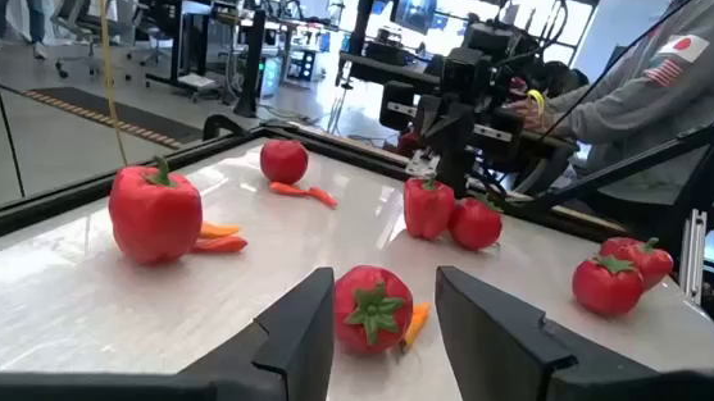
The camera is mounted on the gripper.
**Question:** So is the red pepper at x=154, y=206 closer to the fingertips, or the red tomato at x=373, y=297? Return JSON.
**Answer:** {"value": "red tomato"}

